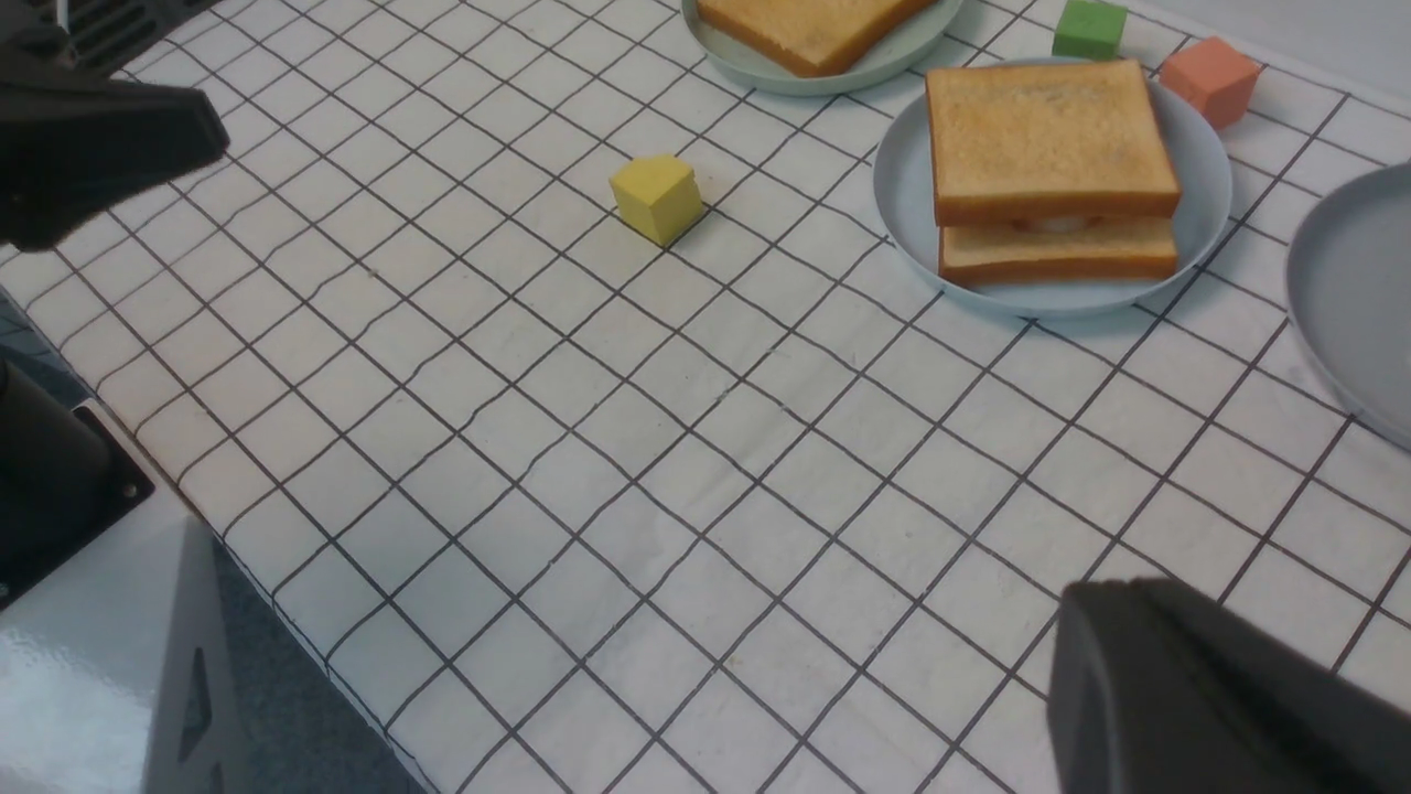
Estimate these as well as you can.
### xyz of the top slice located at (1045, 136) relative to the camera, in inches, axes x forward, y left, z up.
[20.8, -6.6, 5.8]

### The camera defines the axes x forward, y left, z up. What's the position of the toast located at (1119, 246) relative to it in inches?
[20.1, -7.9, 3.4]

